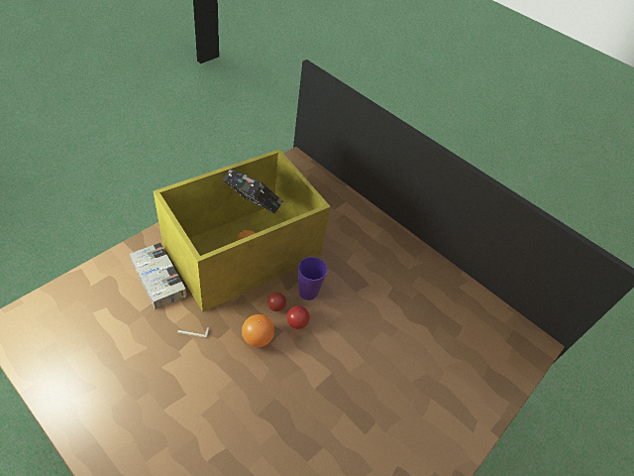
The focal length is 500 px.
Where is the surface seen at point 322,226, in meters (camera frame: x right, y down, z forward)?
(0.015, -0.031, 1.368)

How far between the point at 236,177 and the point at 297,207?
21.9 centimetres

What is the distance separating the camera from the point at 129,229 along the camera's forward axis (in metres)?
2.557

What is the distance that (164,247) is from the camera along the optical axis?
1433mm

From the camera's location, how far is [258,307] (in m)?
1.349

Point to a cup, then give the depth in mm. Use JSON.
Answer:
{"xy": [312, 272], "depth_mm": 1380}

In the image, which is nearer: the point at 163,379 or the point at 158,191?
the point at 163,379

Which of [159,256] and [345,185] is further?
[345,185]

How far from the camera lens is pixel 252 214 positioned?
5.124 feet

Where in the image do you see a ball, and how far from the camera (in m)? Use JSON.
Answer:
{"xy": [276, 301], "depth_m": 1.312}

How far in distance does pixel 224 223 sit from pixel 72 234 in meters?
1.353

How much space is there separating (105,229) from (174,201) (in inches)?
54.82

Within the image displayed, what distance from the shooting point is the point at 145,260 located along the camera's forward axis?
135.8 centimetres

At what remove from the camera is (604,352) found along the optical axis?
7.943ft

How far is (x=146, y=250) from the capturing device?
1380mm

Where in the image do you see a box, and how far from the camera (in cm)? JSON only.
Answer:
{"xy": [253, 190], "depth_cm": 125.5}

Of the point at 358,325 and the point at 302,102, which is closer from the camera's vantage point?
the point at 358,325

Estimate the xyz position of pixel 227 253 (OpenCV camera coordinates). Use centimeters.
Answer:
(-21.6, 3.7, 119.9)

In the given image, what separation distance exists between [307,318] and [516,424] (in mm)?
1345

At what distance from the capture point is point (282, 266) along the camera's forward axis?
1.395 m
